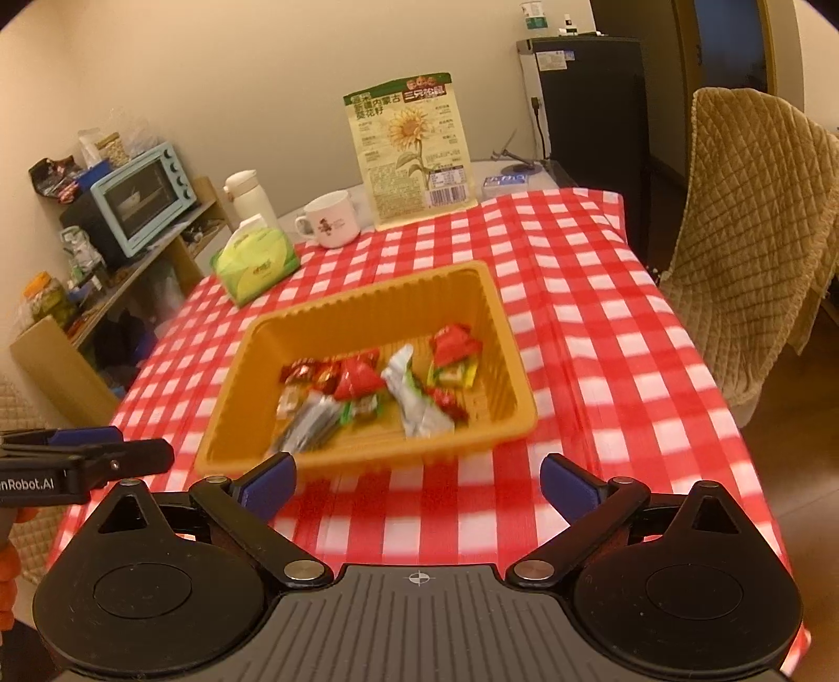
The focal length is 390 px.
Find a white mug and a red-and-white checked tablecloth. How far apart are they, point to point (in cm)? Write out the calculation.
White mug: at (330, 220), depth ≈ 63.1 cm
Red-and-white checked tablecloth: at (602, 341), depth ≈ 36.0 cm
Difference in the image plane ≈ 40.2 cm
Depth difference = 63.1 − 36.0 = 27.1 cm
Distance = √(difference in the image plane² + depth difference²) = √(40.2² + 27.1²) = 48.5 cm
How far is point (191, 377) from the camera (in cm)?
50.8
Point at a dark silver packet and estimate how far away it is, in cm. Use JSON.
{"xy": [309, 424], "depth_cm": 34.9}
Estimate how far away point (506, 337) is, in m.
0.306
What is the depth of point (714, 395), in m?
0.277
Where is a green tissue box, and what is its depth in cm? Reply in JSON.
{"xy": [257, 263], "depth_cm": 59.3}
